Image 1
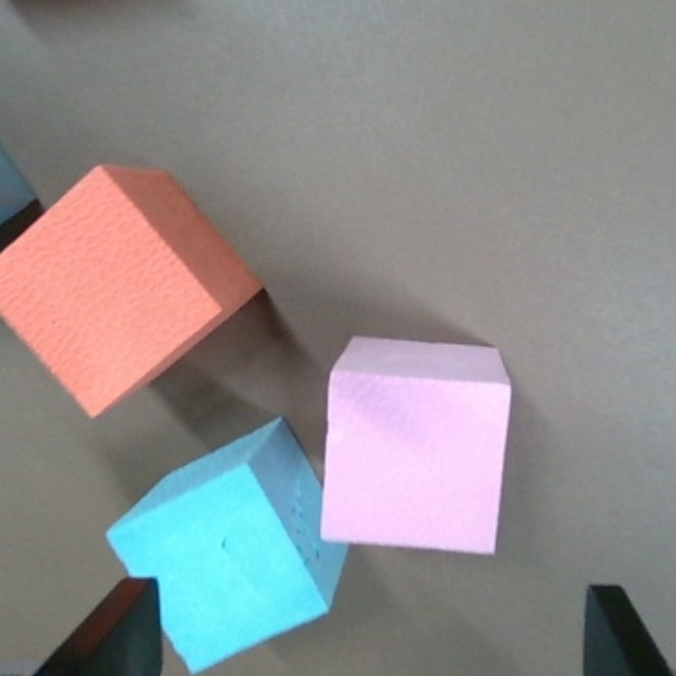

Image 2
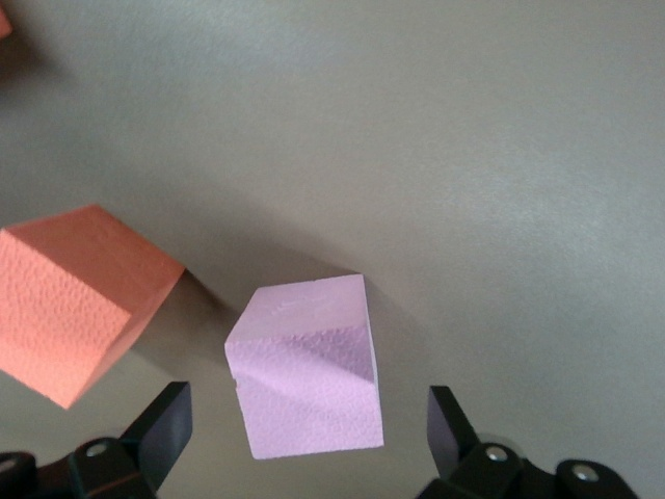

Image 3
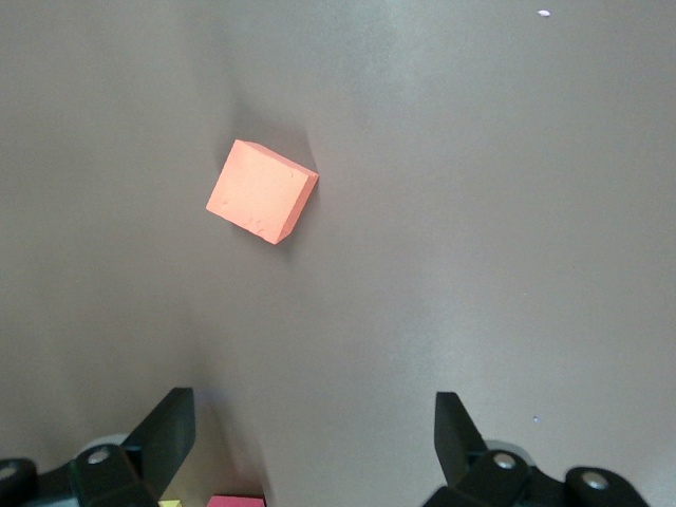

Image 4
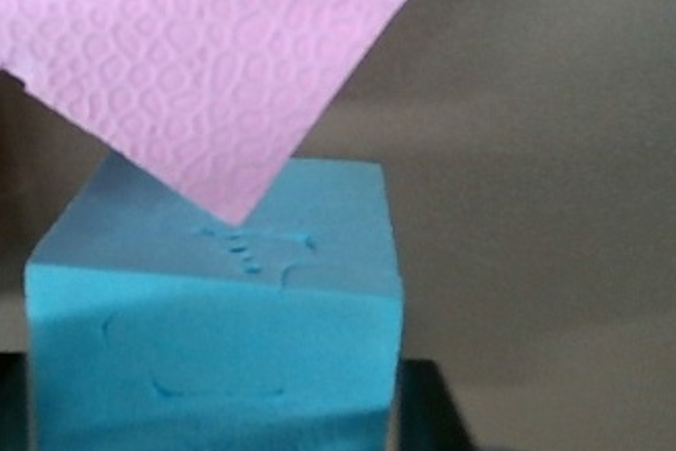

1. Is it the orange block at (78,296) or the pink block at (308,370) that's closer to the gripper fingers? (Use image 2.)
It would be the pink block.
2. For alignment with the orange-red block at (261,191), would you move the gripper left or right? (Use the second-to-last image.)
Looks like left.
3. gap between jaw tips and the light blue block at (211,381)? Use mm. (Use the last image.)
Around 36 mm, I'd say.
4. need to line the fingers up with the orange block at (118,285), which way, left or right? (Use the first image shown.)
It's left for the orange block at (118,285).
